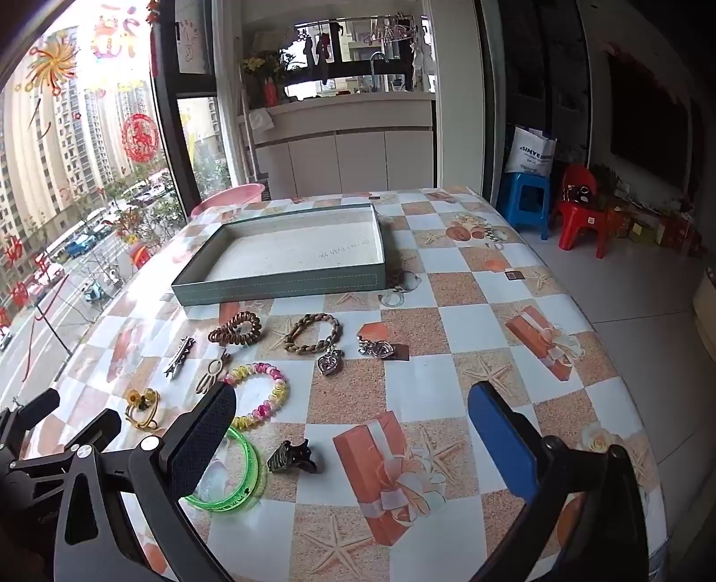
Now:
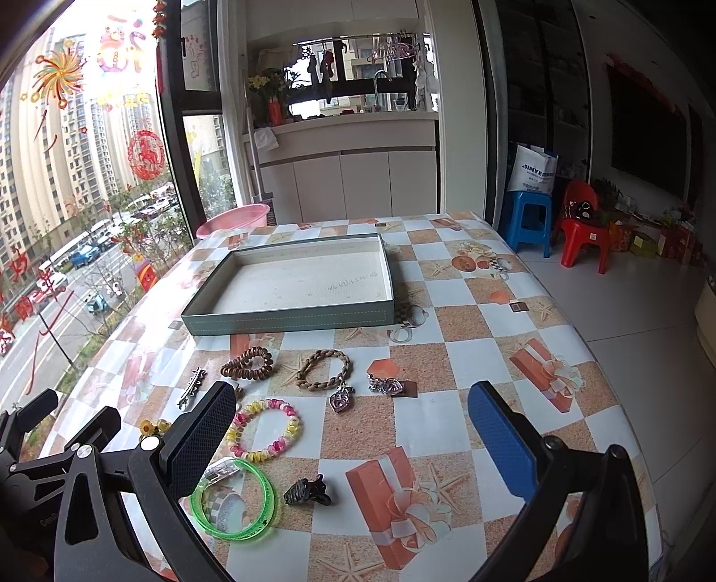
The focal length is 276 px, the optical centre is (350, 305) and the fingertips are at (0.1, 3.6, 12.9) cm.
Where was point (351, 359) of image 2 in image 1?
[340, 322]
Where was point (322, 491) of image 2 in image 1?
[307, 457]
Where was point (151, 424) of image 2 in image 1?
[138, 394]
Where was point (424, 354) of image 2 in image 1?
[416, 318]
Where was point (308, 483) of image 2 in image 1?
[292, 447]
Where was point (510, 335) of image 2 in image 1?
[505, 301]
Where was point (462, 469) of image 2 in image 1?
[456, 435]
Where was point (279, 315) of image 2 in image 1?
[269, 280]
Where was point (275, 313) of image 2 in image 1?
[264, 278]
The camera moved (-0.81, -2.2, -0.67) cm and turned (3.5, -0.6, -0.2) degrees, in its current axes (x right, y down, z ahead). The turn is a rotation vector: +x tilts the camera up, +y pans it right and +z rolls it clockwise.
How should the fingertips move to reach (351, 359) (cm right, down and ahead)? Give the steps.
In image 1: (340, 322)
Lens distortion: small
Without the rotation = (340, 322) rotated by (-3.5, 0.6, 0.2) degrees = (343, 339)
Disparity in y = 339 − 359 = -20 px
Pixels from centre = 339 − 305 = 34 px
Depth = (focal length × move down − pixels from centre × move ahead) / disparity = (276 × (-2.2) − 34 × (-0.67)) / (-20) = (-607.2 − (-22.78)) / (-20) = -584.42 / (-20) = 29.2 cm
Right of the camera = (x − centre x) × depth / focal length = (351 − 350) × 29.2 / 276 = 0.1 cm
Down from the camera = (y − centre y) × depth / focal length = (359 − 305) × 29.2 / 276 = 5.7 cm
Offset = (right, down, depth) − fingertips = (0.1, 5.7, 29.2) − (0.1, 3.6, 12.9) = (0.0, 2.1, 16.3) cm
Is that point where the fingertips would close? no
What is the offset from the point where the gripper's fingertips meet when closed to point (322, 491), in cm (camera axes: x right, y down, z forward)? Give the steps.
In image 1: (307, 457)
Lens distortion: too large to triangulate
Depth by eye ≈ 16.7 cm
Right of the camera ≈ -2.0 cm
Down from the camera ≈ 13.5 cm
Offset = (right, down, depth) − fingertips = (-2.0, 13.5, 16.7) − (0.1, 3.6, 12.9) = (-2.1, 9.9, 3.8) cm
Is that point where the fingertips would close? no
